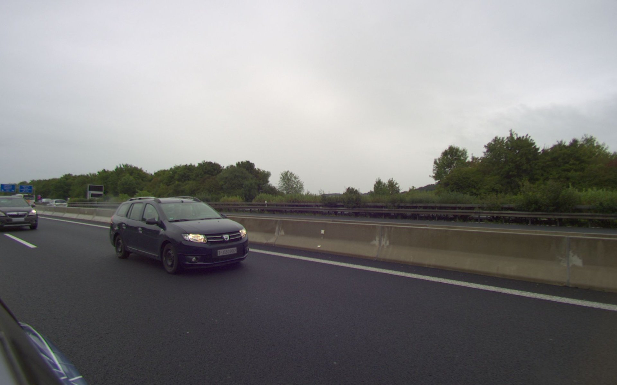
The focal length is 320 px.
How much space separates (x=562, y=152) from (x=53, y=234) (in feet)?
161

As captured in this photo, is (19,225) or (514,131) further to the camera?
(514,131)

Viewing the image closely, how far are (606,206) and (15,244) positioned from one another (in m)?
25.8

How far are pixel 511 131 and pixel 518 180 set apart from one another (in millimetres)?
7839

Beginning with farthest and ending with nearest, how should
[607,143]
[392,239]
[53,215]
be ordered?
[607,143], [53,215], [392,239]

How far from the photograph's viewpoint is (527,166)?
128 feet

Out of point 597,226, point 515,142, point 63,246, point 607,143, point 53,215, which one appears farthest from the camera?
point 607,143

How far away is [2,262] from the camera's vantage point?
7647mm

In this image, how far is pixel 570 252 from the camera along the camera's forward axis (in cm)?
541

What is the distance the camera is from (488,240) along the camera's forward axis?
20.4 feet

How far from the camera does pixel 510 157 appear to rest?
132 feet

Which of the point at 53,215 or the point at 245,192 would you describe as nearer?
the point at 53,215

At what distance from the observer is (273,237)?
10.0m

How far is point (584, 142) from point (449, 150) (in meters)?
17.3

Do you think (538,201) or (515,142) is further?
(515,142)

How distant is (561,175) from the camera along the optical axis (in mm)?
37868

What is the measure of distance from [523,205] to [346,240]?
15.6 m

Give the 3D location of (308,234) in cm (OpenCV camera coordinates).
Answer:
(13, 119, 922)

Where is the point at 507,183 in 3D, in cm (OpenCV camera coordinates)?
(2595, -98, 4075)

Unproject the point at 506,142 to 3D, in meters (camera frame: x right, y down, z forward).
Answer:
(28.02, -6.64, 44.37)

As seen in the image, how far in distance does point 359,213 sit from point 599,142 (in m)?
41.6

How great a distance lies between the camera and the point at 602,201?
16.4 metres

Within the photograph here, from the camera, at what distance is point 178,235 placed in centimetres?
694
